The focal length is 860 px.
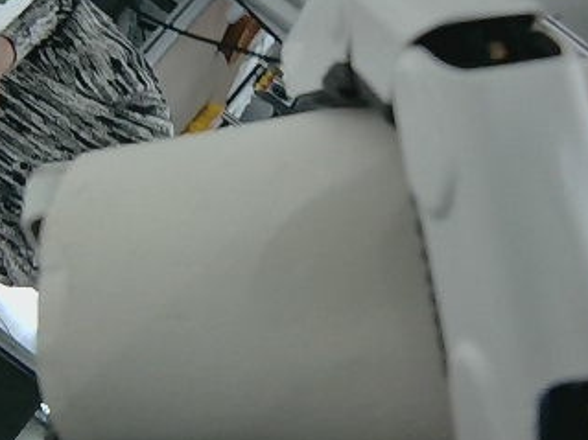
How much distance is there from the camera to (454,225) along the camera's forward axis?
0.275 ft

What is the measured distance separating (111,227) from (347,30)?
0.039 meters

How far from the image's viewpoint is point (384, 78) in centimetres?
9.4

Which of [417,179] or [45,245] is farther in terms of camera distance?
[45,245]

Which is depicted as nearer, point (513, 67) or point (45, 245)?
point (513, 67)

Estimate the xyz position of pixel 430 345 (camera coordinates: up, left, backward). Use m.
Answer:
(-0.014, -0.015, -0.094)

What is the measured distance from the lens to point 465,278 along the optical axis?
3.26 inches

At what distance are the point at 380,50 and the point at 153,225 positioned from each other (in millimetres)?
35

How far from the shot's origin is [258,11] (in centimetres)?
53.1

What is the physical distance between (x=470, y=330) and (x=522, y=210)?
0.041 feet

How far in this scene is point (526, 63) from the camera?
0.084 metres

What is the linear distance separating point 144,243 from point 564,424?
2.09 inches

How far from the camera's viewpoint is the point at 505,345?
7.9 centimetres

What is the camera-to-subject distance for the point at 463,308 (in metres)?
0.083

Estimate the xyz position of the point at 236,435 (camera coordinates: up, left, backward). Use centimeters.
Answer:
(-2.5, 0.7, -10.1)

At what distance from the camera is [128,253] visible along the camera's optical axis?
0.347 ft

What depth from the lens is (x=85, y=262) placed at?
0.107 metres

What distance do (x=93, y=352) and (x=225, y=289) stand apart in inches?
0.73

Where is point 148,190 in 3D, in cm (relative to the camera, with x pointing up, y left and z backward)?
(0.4, 1.9, -11.0)
